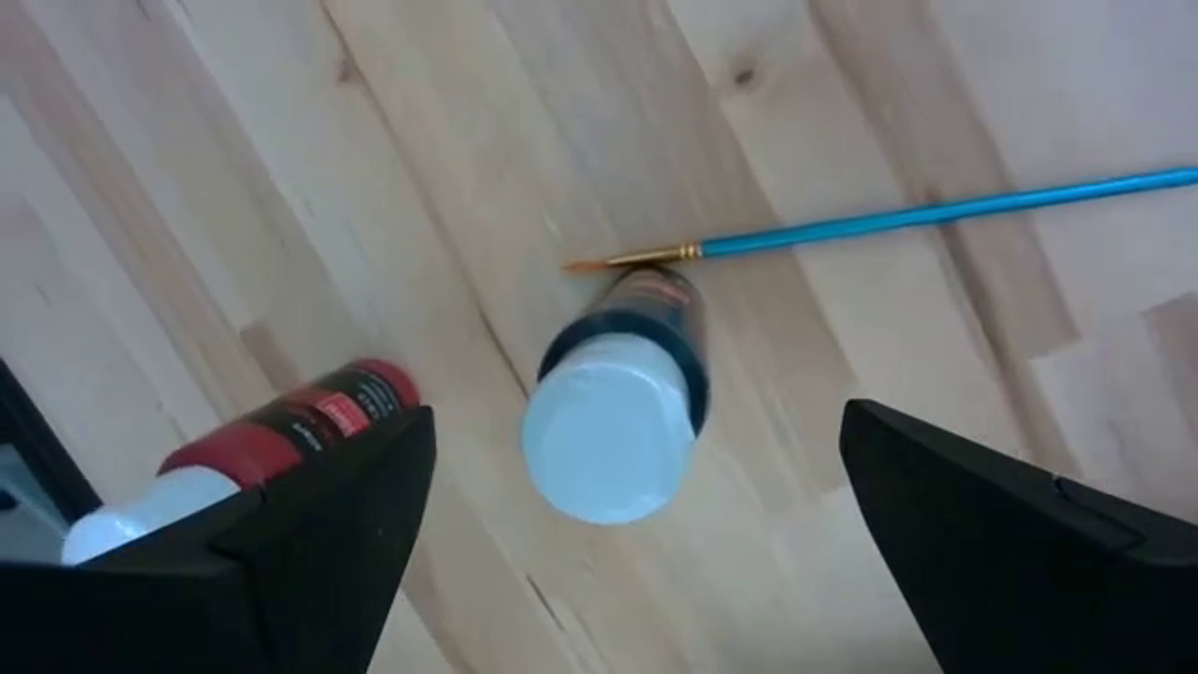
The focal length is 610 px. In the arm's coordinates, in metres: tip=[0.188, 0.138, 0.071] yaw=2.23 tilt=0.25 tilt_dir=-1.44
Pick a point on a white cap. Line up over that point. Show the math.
White cap: pixel (609, 431)
Where the gripper would land: (654, 433)
Gap right in the picture ≈ -0.004 m
Gap up in the picture ≈ 0.007 m
Picture right, in the arm's axes = (cos(yaw), sin(yaw)) = (cos(2.23), sin(2.23)) = (-0.612, 0.790)
Picture up, in the arm's axes = (-sin(yaw), cos(yaw)) = (-0.790, -0.612)
Move = gap right · picture right + gap up · picture up = -0.004 · (-0.612, 0.790) + 0.007 · (-0.790, -0.612) = (-0.003, -0.007) m
Target = tip + move = (0.188, 0.138) + (-0.003, -0.007) = (0.185, 0.131) m
Distance to move = √((-0.003)² + (-0.007)²) = 0.008 m
Already lined up (within 0.02 m)? 0.008 < 0.02, so yes
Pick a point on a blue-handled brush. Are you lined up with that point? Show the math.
Blue-handled brush: pixel (843, 227)
Where the gripper would land: (654, 433)
Gap right in the picture ≈ 0.043 m
Gap up in the picture ≈ 0.033 m
Picture right, in the arm's axes = (cos(yaw), sin(yaw)) = (cos(2.23), sin(2.23)) = (-0.612, 0.790)
Picture up, in the arm's axes = (-sin(yaw), cos(yaw)) = (-0.790, -0.612)
Move = gap right · picture right + gap up · picture up = 0.043 · (-0.612, 0.790) + 0.033 · (-0.790, -0.612) = (-0.052, 0.014) m
Target = tip + move = (0.188, 0.138) + (-0.052, 0.014) = (0.136, 0.152) m
Distance to move = √((-0.052)² + 0.014²) = 0.054 m
Lined up (within 0.02 m)? 0.054 ≥ 0.02, so no
